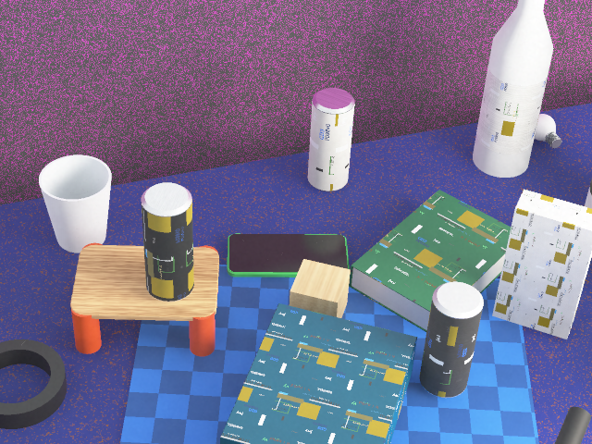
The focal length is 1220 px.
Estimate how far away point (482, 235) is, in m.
1.479
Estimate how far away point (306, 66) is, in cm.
174.3
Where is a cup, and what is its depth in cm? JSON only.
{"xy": [78, 214], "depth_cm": 142.8}
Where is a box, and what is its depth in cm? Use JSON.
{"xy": [545, 264], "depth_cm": 134.6}
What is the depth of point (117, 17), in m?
1.592
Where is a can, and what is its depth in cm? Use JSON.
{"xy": [167, 241], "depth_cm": 127.4}
